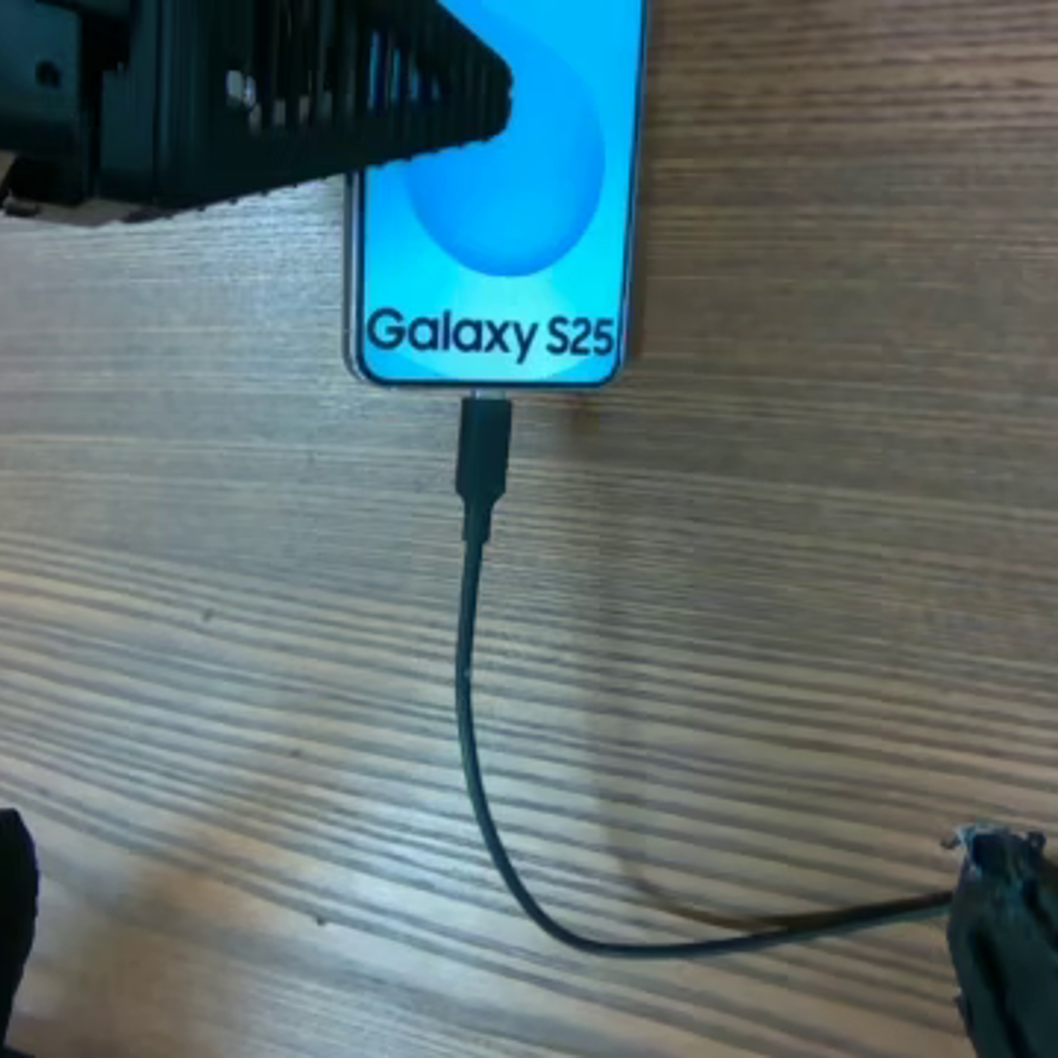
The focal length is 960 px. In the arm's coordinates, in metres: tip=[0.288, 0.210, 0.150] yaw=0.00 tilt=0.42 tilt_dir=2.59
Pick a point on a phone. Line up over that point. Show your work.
Phone: pixel (495, 221)
Spot straight below the gripper: (726, 539)
Offset right in the image ≈ -0.058 m
Offset up in the image ≈ 0.078 m
Image right, in the arm's axes = (cos(yaw), sin(yaw)) = (cos(0.00), sin(0.00)) = (1.000, 0.000)
Image up, in the arm's axes = (-sin(yaw), cos(yaw)) = (0.000, 1.000)
Move = offset right × image right + offset up × image up = -0.058 × (1.000, 0.000) + 0.078 × (0.000, 1.000) = (-0.058, 0.078) m
New position = tip + move = (0.288, 0.210) + (-0.058, 0.078) = (0.230, 0.288) m
Distance to move = √((-0.058)² + 0.078²) = 0.097 m
Lined up already (within 0.02 m)? 0.097 ≥ 0.02, so no
